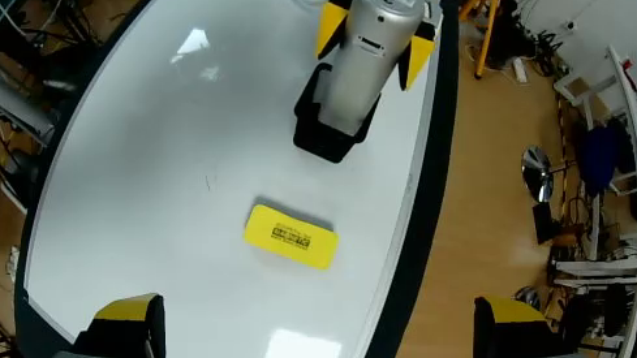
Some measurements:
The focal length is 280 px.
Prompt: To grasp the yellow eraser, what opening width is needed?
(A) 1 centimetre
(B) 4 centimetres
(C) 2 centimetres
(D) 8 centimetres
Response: B

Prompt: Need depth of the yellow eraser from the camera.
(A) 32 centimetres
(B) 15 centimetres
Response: A

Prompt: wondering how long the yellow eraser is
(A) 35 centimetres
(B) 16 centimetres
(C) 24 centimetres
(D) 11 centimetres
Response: D

